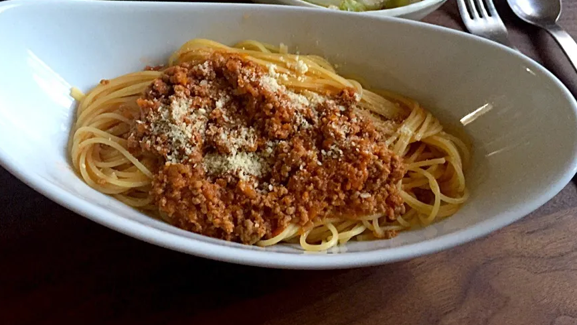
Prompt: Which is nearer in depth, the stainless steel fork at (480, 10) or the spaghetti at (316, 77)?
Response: The spaghetti

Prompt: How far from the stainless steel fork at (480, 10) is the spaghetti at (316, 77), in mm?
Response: Around 120 mm

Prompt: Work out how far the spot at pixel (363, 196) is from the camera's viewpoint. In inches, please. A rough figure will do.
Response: Around 13 in

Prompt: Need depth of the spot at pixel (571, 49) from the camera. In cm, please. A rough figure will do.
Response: Around 41 cm

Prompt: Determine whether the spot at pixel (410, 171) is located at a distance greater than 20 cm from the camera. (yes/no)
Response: Yes

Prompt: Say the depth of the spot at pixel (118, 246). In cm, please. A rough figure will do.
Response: Around 33 cm

